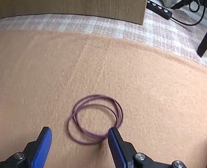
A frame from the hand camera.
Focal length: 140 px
[request] Pick the farther one: the power strip located at (159, 7) or pixel (77, 50).
[A] the power strip located at (159, 7) [B] pixel (77, 50)
[reply] [A] the power strip located at (159, 7)
[request] Compute the depth of pixel (11, 128) in camera coordinates.
[A] 7.0 cm [B] 13.8 cm [C] 9.8 cm [D] 5.0 cm
[reply] [B] 13.8 cm
[request] From the camera's viewpoint, is pixel (12, 111) closer in than pixel (68, 2)?
[A] No [B] Yes
[reply] [B] Yes
[request] what is distance of pixel (2, 60) to the camera
[A] 6.6 cm [B] 11.3 cm [C] 3.9 cm [D] 19.3 cm
[reply] [D] 19.3 cm
[request] How far does pixel (145, 17) lie from the point of view of this shot?
[A] 7.7 cm [B] 4.4 cm [C] 23.2 cm [D] 13.3 cm
[reply] [C] 23.2 cm
[request] In this picture, how far from the camera is pixel (142, 29)?
[A] 21.4 cm [B] 9.8 cm
[reply] [A] 21.4 cm
[request] what's the real distance the power strip located at (159, 7) to pixel (68, 2)
[A] 32.7 cm [B] 18.6 cm
[reply] [B] 18.6 cm
